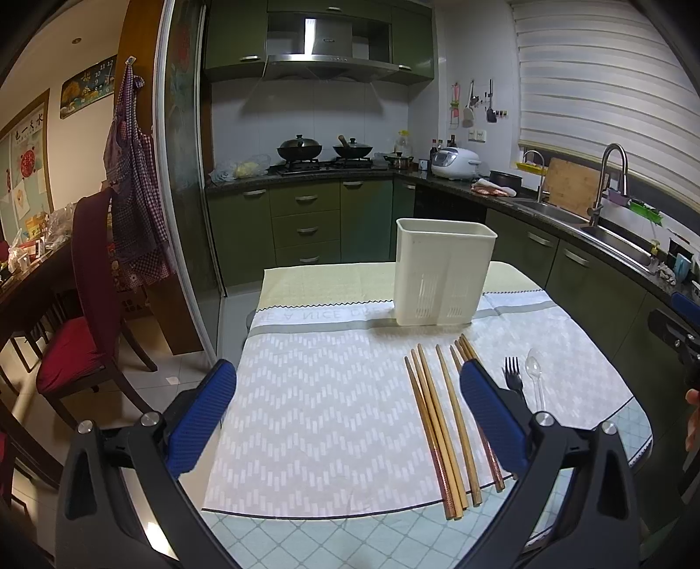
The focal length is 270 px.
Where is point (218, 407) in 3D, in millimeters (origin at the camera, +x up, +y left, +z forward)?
(-47, 50, 89)

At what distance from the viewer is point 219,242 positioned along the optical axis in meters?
1.624

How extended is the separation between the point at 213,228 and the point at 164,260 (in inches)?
25.38

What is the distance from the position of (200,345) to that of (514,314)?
4.742 feet

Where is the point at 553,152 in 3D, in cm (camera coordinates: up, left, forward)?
(80.7, -122.6, 109.9)

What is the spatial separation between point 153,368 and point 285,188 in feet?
4.430

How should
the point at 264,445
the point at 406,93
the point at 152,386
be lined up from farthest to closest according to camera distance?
1. the point at 406,93
2. the point at 152,386
3. the point at 264,445

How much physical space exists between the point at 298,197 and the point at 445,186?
3.003 feet

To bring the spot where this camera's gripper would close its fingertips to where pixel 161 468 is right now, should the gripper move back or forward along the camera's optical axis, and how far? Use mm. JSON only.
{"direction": "back", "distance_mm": 87}

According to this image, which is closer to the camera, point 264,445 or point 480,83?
point 264,445

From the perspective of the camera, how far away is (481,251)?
0.348m

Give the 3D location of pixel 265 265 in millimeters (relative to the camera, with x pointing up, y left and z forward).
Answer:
(157, 574, 1819)

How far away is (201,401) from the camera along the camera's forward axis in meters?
0.077

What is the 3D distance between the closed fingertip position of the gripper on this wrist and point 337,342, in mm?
264

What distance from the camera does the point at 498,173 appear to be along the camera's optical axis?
1.229 m

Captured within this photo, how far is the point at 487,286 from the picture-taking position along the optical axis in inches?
20.91

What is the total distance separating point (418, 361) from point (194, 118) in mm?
1763

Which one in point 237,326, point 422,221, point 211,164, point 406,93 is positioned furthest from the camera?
point 406,93

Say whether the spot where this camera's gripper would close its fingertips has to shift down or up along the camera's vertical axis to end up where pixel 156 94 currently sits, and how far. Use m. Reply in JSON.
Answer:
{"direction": "up", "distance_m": 0.692}

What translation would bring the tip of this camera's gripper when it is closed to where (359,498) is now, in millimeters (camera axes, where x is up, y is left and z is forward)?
(-161, -12, 63)

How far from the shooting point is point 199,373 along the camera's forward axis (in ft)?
3.929

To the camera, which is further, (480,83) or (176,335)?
(480,83)

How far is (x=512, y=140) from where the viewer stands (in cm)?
131.9

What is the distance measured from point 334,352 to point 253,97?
2.162 metres

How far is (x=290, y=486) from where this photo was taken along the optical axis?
202 mm

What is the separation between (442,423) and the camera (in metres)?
0.261

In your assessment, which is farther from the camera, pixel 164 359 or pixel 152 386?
pixel 164 359
